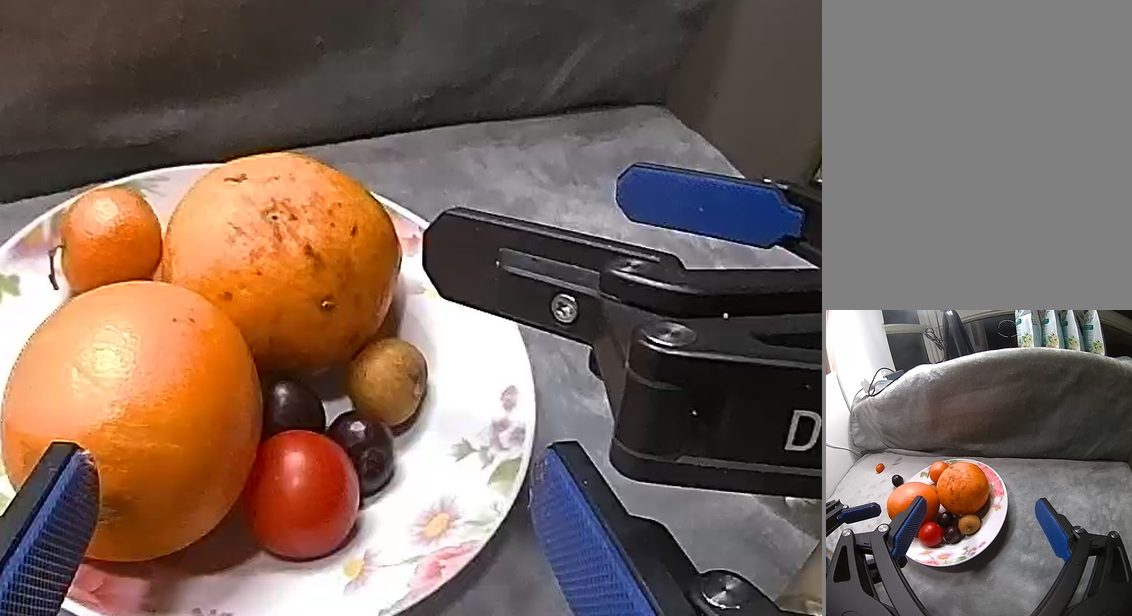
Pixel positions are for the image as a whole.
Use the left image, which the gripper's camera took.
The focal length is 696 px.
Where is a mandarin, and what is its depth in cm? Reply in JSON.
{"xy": [111, 237], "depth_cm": 20.9}
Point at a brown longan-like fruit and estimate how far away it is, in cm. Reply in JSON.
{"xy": [389, 382], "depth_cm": 20.5}
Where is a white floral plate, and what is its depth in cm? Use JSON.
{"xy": [477, 475], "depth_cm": 18.4}
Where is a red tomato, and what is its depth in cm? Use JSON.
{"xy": [301, 492], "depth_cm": 16.6}
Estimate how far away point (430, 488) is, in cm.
18.7
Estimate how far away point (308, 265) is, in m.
0.20
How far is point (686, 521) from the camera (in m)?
0.20
